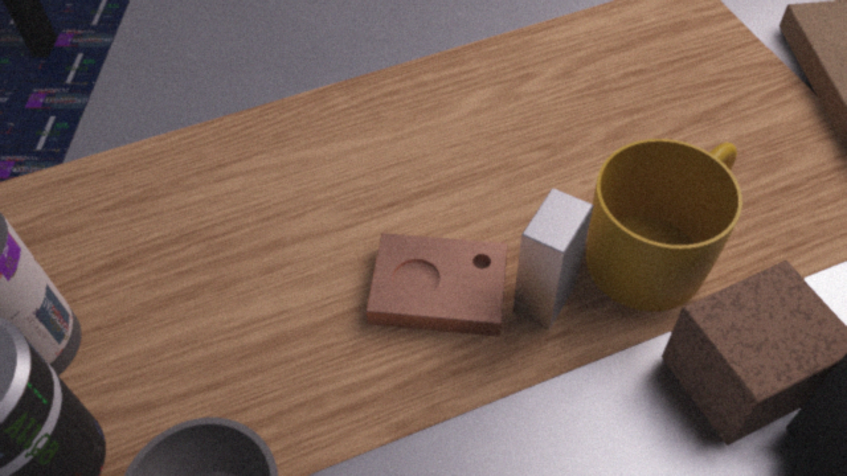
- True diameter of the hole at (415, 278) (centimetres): 3 cm
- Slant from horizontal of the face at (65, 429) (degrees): 90°
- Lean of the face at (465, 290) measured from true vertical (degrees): 90°
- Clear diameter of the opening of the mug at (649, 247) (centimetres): 8 cm
